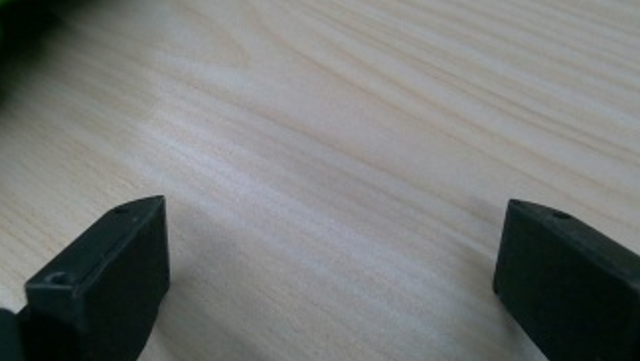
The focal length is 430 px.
1. In this image, is the spot at (455, 148) over 30 centimetres away from the camera? Answer in JSON.
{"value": false}
2. Distance between the spot at (583, 356) and the spot at (455, 148) please
[centimeters] Answer in JSON.
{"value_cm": 6.7}
3. Find the distance between the spot at (236, 265) and the camera. [centimeters] Answer in JSON.
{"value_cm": 10.4}
4. The spot at (261, 188) and the spot at (236, 265): distance, in centimeters? Answer in JSON.
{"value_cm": 2.2}
